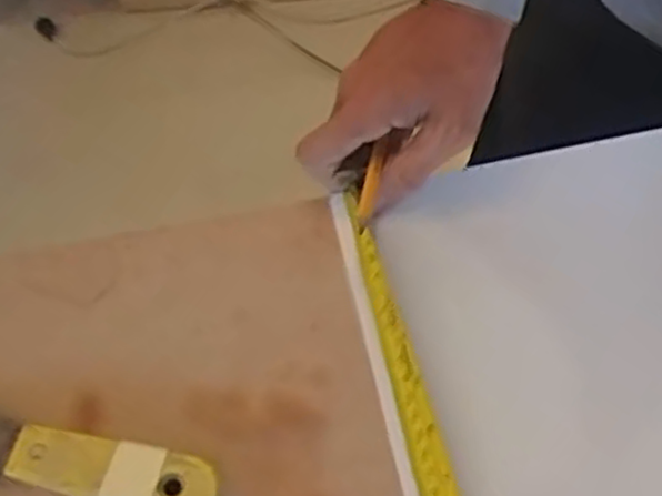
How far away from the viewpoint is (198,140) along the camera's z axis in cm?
173.9

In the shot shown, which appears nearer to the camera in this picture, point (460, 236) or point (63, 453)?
point (63, 453)

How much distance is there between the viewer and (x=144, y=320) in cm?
44.7

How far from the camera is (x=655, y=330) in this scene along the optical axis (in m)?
0.469

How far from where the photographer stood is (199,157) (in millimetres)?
1750

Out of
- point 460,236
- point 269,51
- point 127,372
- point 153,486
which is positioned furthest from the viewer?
point 269,51

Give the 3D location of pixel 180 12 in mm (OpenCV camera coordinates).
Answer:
(-298, -467, 1617)

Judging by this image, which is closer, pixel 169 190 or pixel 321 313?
pixel 321 313

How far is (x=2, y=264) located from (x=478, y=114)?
0.915 feet

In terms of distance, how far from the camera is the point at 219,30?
5.301ft

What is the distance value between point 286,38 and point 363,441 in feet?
4.500

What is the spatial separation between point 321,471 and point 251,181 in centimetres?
141.2

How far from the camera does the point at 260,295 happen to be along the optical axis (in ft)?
1.499

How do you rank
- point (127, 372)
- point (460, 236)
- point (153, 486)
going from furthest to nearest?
1. point (460, 236)
2. point (127, 372)
3. point (153, 486)

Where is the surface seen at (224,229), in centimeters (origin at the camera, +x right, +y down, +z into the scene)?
(-6.3, -1.1, 48.2)

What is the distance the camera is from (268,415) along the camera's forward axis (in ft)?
1.380

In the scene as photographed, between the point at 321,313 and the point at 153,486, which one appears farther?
the point at 321,313

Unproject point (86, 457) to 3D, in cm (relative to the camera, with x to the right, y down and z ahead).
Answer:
(-11.8, 10.1, 39.4)

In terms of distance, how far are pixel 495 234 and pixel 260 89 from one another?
1298mm

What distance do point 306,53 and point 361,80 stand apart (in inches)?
51.15

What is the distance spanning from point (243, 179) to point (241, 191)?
0.096 feet

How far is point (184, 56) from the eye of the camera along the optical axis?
5.231 feet

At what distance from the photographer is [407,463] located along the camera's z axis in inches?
16.13
